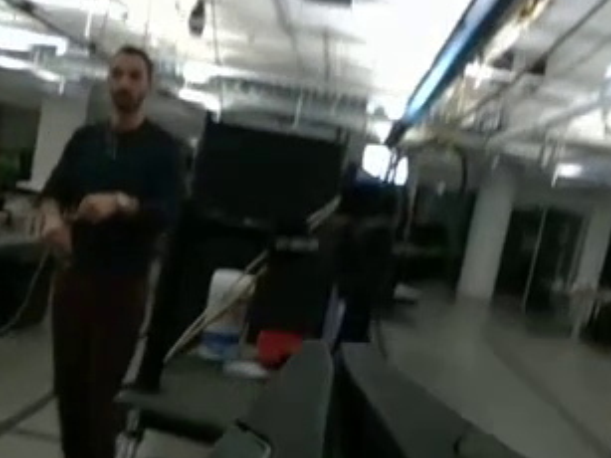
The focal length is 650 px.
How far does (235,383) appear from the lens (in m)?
1.40

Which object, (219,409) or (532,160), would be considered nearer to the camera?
(219,409)

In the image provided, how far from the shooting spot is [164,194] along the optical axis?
1.89 m

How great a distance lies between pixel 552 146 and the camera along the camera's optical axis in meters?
4.42

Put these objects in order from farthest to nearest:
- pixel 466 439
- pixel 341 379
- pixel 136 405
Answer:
pixel 136 405 → pixel 341 379 → pixel 466 439

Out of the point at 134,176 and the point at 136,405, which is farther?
the point at 134,176

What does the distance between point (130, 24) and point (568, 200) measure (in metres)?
3.16

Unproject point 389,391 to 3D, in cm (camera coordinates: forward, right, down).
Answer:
(8.5, 1.1, 2.1)

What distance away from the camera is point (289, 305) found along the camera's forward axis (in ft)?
5.14

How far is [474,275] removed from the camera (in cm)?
455.3

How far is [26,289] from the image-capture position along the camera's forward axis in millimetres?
4074

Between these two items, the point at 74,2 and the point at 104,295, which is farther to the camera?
the point at 74,2

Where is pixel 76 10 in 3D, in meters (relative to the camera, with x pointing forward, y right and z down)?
(4.232, -1.512, -1.433)

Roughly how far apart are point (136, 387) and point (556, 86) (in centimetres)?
388.1

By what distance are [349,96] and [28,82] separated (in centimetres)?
216.1

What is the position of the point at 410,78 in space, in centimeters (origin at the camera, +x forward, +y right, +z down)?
(428.1, 68.0, -97.4)

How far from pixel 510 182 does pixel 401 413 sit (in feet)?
15.12

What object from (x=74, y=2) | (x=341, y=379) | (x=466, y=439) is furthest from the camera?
(x=74, y=2)

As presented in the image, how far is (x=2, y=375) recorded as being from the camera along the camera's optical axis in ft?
10.23

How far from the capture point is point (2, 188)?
4415 millimetres

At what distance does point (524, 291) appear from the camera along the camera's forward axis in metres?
4.54

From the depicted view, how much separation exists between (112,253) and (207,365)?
23.28 inches

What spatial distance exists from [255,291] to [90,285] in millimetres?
623
